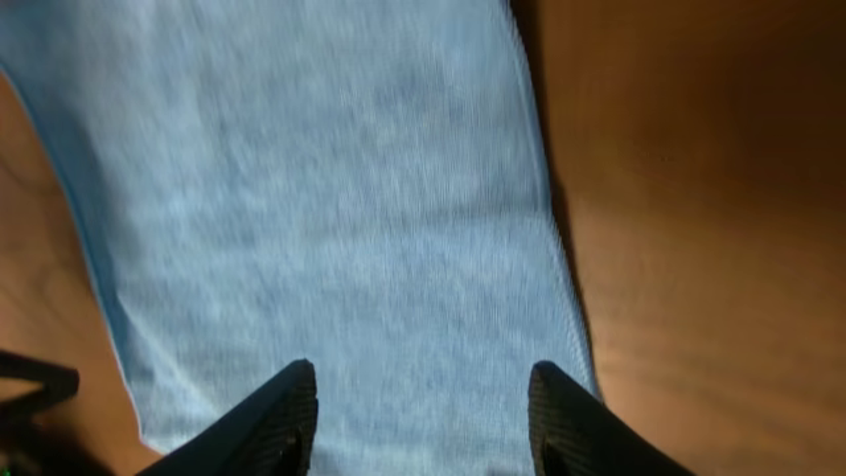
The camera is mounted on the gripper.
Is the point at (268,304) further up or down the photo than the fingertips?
Up.

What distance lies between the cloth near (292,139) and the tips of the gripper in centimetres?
13.7 centimeters.

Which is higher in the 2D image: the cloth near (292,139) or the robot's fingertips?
The cloth near (292,139).

